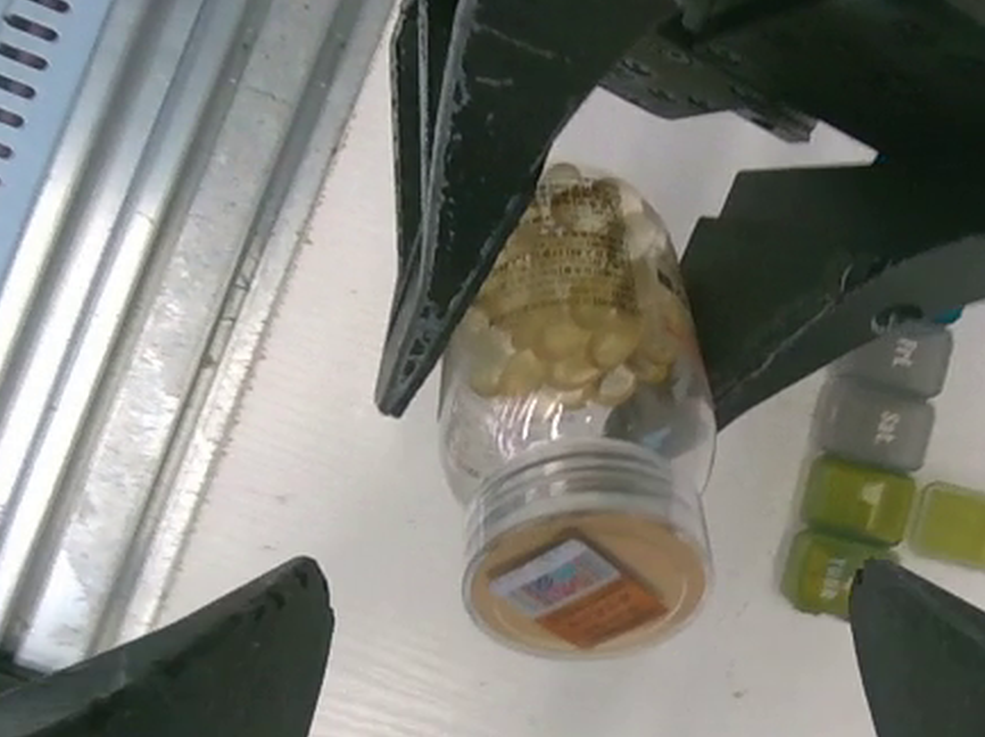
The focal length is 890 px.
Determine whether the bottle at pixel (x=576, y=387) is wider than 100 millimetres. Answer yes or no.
no
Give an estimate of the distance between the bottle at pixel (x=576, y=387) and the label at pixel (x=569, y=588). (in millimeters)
32 millimetres
